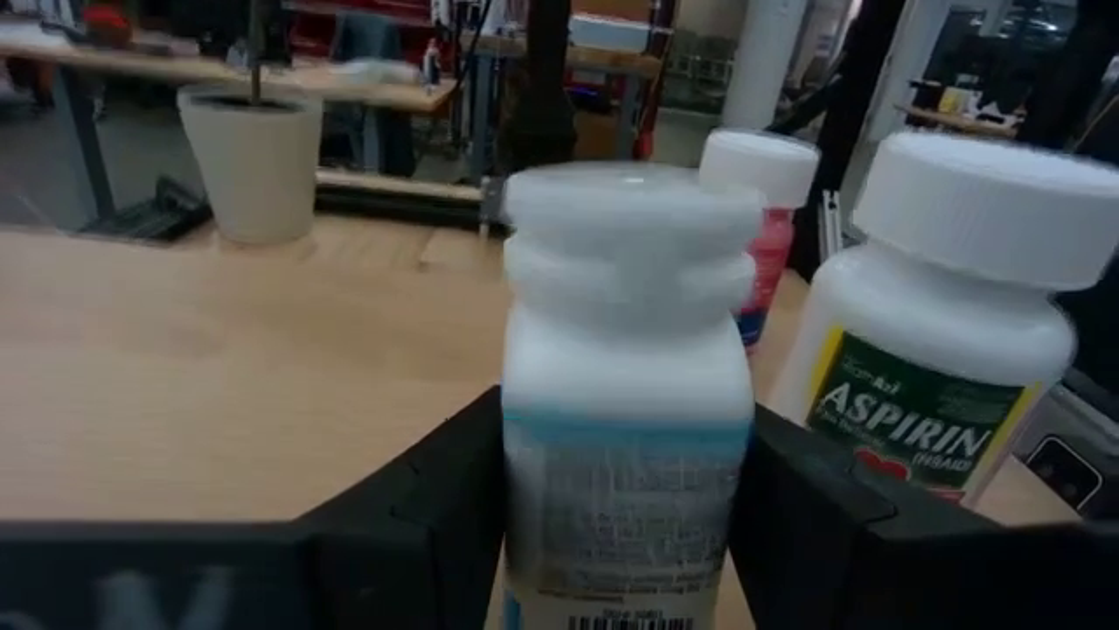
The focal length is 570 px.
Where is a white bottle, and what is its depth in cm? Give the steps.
Position in the image: (625, 403)
Opposite edges: (502, 395), (752, 398)
Size in pixels = sqrt((752 - 502)**2 + (398 - 395)**2) = 250 px
Real size ~ 3.4 cm
Distance from the camera = focal length * real size / size in pixels = 570 * 3.4 / 250 = 7.8 cm
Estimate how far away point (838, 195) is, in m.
0.697
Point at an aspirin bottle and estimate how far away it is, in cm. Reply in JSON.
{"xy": [946, 342], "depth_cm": 10.5}
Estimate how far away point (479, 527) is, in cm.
7.7
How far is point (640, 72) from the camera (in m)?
3.073
